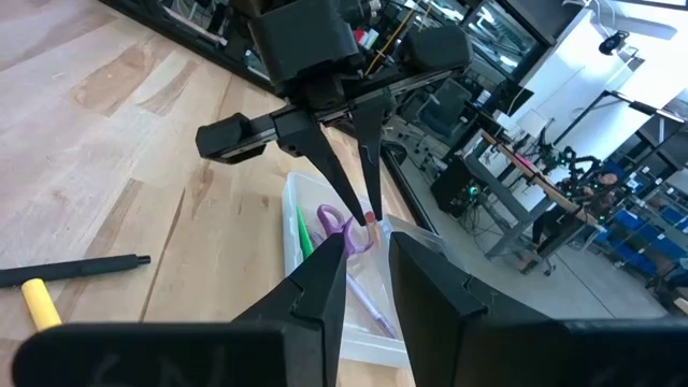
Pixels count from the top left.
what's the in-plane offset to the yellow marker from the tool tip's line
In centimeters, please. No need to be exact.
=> left by 17cm / down by 6cm
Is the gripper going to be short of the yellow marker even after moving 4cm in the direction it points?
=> yep
